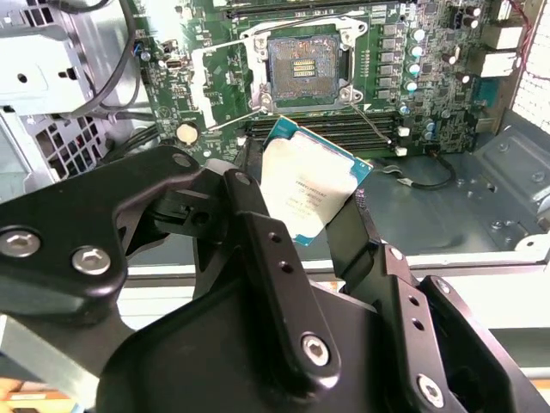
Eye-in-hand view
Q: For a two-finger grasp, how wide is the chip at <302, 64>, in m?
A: It's about 0.057m across.
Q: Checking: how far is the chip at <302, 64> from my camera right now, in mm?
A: Its depth is about 287mm.
